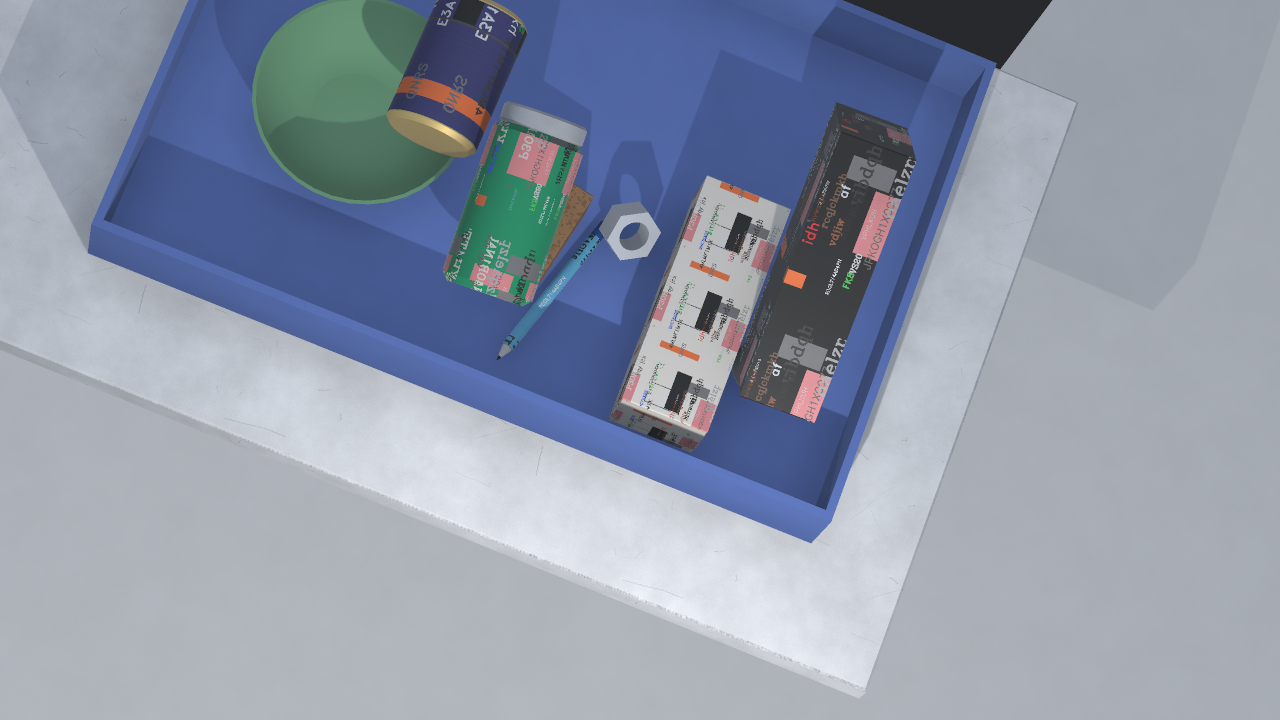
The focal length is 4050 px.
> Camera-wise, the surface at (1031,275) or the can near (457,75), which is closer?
The can near (457,75).
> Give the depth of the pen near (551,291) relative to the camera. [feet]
10 ft.
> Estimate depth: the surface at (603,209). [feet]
10 ft.
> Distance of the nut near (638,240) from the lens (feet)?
10 ft.
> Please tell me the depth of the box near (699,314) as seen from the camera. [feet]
10 ft.
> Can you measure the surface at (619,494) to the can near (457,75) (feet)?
1 ft.
